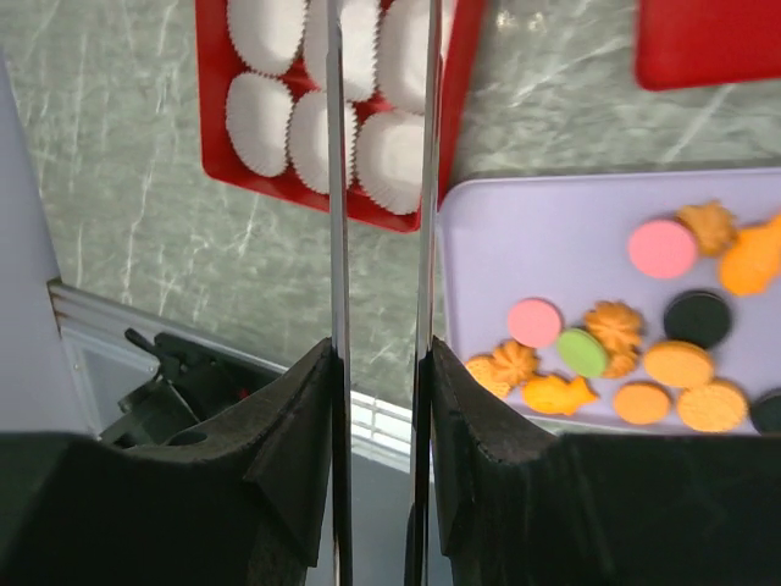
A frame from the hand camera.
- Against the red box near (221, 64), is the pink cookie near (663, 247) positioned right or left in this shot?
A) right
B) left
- A
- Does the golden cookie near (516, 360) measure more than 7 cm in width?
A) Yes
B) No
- B
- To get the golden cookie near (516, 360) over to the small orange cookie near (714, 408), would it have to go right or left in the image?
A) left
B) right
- B
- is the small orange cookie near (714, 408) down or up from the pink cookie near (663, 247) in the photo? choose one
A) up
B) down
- B
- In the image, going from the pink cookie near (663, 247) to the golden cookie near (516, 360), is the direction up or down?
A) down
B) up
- A
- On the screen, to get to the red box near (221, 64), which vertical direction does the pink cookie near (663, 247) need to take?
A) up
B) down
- A
